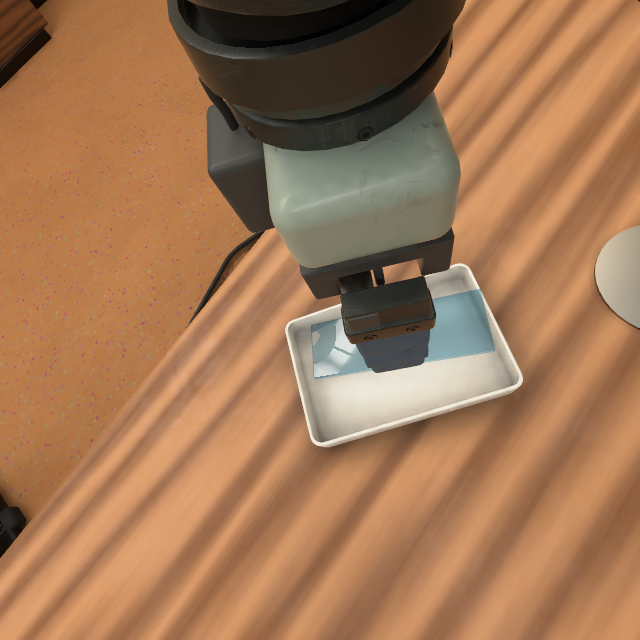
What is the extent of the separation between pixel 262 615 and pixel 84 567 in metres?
0.18

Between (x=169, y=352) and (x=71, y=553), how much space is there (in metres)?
0.21

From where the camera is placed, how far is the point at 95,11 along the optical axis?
2353 millimetres

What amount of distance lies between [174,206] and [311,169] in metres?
1.68

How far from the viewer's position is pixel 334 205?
9.4 centimetres

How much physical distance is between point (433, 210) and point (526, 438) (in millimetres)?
284

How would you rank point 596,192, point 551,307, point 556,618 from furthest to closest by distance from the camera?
point 596,192, point 551,307, point 556,618

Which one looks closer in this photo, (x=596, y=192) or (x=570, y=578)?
(x=570, y=578)

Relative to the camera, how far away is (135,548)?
0.35 m

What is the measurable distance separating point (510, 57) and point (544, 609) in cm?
55.6

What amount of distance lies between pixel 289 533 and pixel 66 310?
62.29 inches

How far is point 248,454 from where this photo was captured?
36.1 cm

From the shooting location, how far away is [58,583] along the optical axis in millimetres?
361

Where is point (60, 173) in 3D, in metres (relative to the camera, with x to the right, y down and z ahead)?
(-1.273, -0.718, 1.862)

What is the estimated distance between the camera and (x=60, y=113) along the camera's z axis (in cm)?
204.7

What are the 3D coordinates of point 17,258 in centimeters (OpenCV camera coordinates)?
(-136.8, -27.8, 171.7)

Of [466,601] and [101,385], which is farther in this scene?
[101,385]

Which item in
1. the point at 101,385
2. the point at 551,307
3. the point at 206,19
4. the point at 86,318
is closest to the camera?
the point at 206,19

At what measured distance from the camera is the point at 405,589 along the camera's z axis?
11.60 inches

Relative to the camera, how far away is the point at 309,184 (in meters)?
0.10

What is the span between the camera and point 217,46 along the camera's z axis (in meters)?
0.08

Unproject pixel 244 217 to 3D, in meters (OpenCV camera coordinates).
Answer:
(-0.028, -0.038, 0.140)
